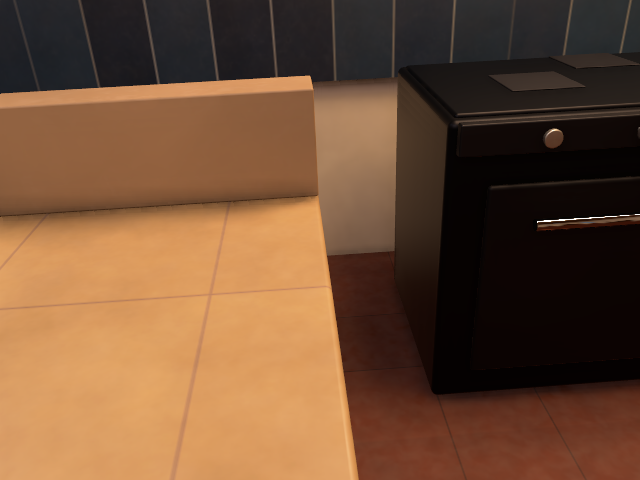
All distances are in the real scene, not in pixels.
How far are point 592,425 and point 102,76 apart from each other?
6.561 feet

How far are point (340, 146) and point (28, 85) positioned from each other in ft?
3.924

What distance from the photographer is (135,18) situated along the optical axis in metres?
2.000

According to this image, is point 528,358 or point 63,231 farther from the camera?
point 528,358

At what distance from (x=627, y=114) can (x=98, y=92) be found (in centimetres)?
114.9

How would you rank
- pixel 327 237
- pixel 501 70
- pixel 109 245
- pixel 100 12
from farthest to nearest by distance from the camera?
pixel 327 237, pixel 100 12, pixel 501 70, pixel 109 245

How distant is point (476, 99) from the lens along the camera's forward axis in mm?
1458

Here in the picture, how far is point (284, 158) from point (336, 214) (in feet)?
5.054

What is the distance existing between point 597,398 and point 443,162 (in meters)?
0.898

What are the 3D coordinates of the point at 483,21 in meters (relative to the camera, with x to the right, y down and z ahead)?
(0.601, -0.803, 2.074)

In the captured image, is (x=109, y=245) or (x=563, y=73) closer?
(x=109, y=245)

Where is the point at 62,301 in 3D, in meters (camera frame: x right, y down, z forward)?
(-0.317, 0.076, 0.696)

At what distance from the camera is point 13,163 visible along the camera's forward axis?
88.9 cm

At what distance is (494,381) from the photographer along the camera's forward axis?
170.8cm

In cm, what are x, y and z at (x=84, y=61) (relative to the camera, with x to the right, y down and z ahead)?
(-85.8, -65.1, 205.7)

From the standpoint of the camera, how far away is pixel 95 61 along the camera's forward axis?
205.9cm

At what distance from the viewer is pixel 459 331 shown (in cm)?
161.2

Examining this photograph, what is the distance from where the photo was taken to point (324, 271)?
2.400 feet

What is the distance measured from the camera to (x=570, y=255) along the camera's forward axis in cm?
147.9

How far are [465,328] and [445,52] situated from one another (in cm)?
108.4

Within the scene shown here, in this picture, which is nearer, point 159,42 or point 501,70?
point 501,70

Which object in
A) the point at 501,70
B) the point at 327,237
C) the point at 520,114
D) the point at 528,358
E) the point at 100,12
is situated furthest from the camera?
the point at 327,237

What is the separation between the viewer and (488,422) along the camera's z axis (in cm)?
162.9
